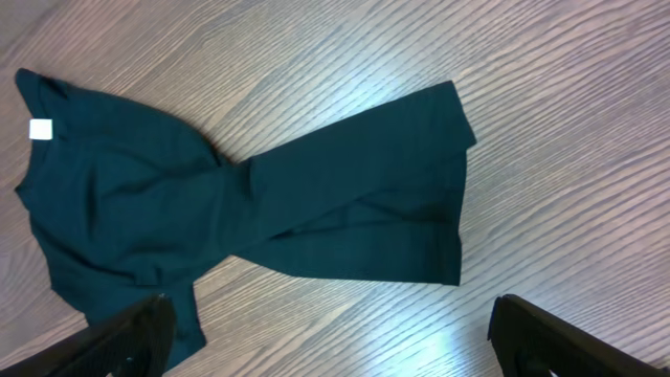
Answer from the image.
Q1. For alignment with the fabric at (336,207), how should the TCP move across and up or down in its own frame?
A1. 0.1 in to the right; 4.6 in down

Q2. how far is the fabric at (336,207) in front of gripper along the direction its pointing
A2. 11.0 in

